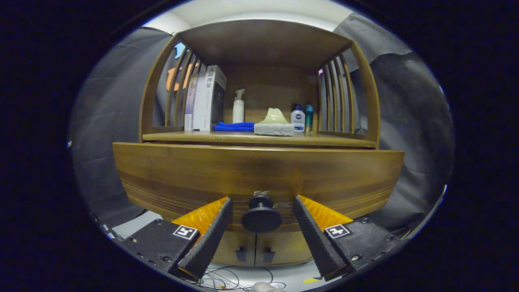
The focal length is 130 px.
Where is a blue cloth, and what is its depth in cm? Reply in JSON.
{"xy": [242, 127], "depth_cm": 40.3}
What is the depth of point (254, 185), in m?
0.137
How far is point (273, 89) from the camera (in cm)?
52.3
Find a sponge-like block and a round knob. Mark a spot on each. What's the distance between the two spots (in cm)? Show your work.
Sponge-like block: pixel (264, 129), depth: about 21.5 cm
Round knob: pixel (262, 217), depth: about 10.5 cm
Difference in the image plane: about 11.0 cm
Depth difference = 21.5 - 10.5 = 11.0 cm
Total distance = sqrt(difference in the image plane^2 + depth difference^2) = sqrt(11.0^2 + 11.0^2) = 15.6 cm
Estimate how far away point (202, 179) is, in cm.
13.4
